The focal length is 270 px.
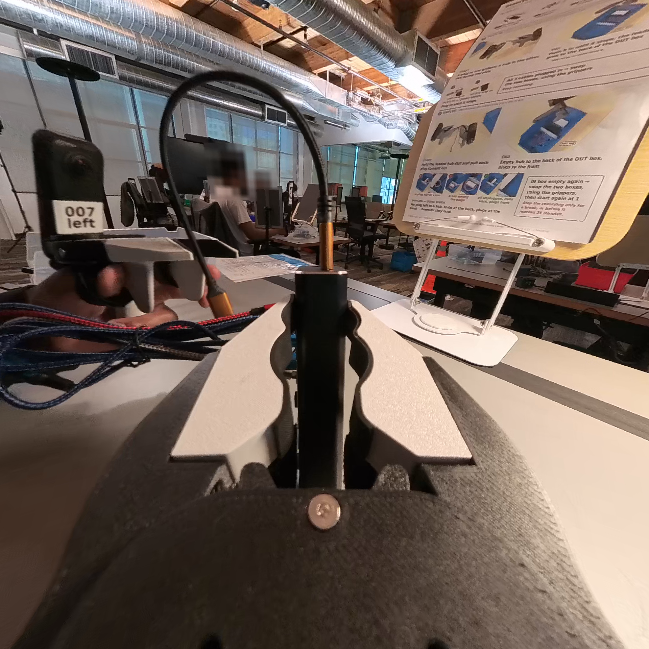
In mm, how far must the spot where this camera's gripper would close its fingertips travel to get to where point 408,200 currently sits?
464

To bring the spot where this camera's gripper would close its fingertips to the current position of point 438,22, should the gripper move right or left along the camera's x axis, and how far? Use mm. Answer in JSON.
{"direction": "right", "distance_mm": 1519}

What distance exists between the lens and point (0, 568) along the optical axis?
15.4 cm

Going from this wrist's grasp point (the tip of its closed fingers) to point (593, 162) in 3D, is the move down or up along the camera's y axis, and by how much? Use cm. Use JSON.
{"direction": "up", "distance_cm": 18.9}

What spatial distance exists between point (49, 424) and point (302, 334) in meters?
0.279

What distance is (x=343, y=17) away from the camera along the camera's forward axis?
8.727 ft

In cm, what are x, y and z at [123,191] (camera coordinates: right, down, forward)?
(-280.9, -186.7, 381.2)

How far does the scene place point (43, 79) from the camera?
4589 millimetres

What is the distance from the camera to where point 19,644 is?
3.9 cm

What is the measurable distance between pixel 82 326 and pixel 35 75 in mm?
7589

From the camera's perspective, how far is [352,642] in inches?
1.47

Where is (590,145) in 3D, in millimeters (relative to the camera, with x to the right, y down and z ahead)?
(333, -224, 341)

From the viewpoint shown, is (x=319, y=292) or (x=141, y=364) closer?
(x=319, y=292)

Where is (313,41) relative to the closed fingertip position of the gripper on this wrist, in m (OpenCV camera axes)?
(-0.189, -4.743, 4.421)

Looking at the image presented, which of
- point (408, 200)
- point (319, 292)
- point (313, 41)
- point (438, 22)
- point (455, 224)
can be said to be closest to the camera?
point (319, 292)

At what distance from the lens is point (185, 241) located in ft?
0.753

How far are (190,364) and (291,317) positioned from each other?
0.274 metres

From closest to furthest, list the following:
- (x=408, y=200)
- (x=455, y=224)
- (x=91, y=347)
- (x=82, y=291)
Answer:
(x=91, y=347) → (x=82, y=291) → (x=455, y=224) → (x=408, y=200)

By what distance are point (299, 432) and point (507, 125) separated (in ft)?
1.723

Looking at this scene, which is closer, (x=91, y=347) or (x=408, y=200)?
(x=91, y=347)

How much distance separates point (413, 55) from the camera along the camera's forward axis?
330.9cm

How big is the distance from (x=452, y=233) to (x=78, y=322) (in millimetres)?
493

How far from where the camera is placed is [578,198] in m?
0.353

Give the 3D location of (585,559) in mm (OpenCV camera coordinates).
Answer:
(169, 153, 177)

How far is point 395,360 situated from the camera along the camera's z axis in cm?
9.4

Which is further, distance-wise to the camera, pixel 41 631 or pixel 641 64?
pixel 641 64

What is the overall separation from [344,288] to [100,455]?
24.7cm
